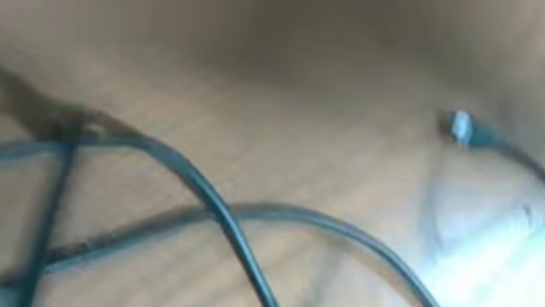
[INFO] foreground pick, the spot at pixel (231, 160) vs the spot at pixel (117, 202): The spot at pixel (117, 202).
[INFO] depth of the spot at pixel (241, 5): 11.5 in.
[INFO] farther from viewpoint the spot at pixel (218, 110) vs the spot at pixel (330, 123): The spot at pixel (330, 123).
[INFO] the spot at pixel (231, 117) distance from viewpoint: 10.9 in.
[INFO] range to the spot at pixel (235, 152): 10.8 in.
